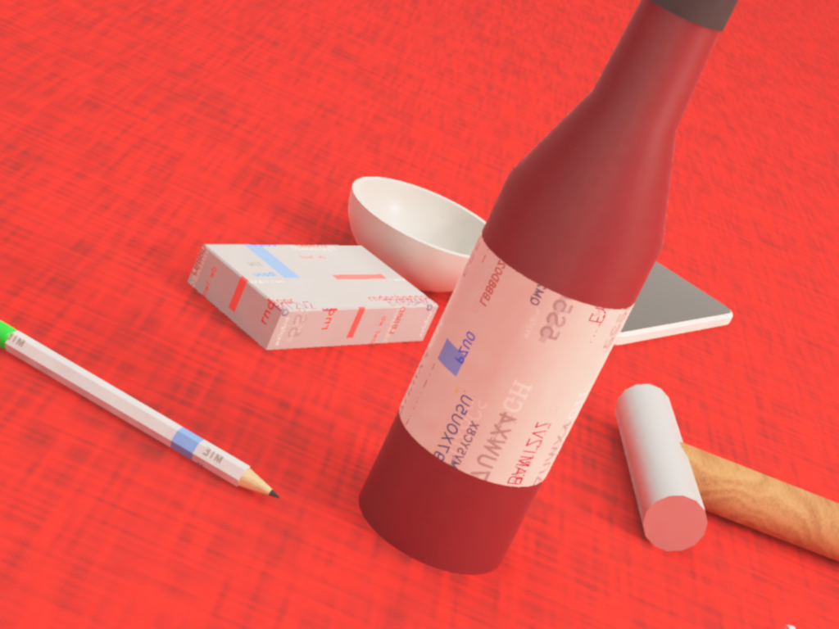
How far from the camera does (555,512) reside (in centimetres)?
68.7

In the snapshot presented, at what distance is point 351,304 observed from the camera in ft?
2.431

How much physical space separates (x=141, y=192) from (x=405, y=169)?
253 mm

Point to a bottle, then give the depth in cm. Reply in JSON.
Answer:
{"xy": [541, 303], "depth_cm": 56.6}

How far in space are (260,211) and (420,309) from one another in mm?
129

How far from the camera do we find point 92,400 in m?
0.609

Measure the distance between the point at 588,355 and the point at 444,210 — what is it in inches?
12.91

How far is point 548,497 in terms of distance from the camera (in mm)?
697

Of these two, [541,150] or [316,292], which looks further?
[316,292]

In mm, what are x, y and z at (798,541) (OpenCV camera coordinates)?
(170, 102, 747)

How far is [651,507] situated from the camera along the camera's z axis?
689 mm

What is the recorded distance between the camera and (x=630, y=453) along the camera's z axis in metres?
0.741

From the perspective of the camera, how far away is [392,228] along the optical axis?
0.818m

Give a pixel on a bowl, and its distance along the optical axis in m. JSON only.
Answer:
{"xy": [419, 222], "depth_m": 0.896}

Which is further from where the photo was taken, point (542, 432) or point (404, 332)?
point (404, 332)

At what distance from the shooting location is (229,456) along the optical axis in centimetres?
59.8

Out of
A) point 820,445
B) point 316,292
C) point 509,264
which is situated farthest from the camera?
point 820,445

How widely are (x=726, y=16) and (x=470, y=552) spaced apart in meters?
0.210

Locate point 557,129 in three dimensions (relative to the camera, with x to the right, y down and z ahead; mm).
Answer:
(47, -63, 571)
